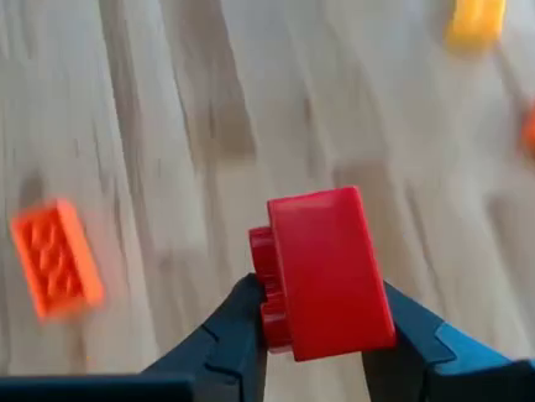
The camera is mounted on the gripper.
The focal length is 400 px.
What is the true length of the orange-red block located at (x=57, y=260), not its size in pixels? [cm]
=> 6.8 centimetres.
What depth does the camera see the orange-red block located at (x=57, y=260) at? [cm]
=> 24.0 centimetres.
